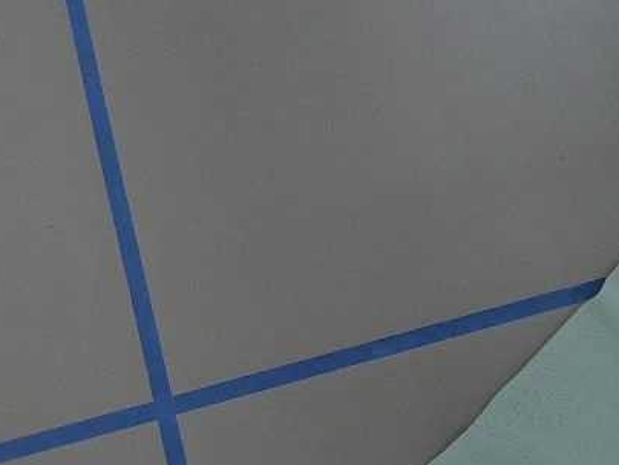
Query: Estimate depth: point x=160, y=164. Give it in cm.
Result: 41.1 centimeters.
Query: How far is point x=16, y=9 from where the picture was taken, in cm?
Result: 43.1 centimeters.
Query: From the camera's point of view, is point x=506, y=172 more than 20 centimeters away? (yes/no)
Result: Yes.
Query: What's the z-distance of point x=201, y=359 from the camera, in cm?
Result: 38.6 centimeters.
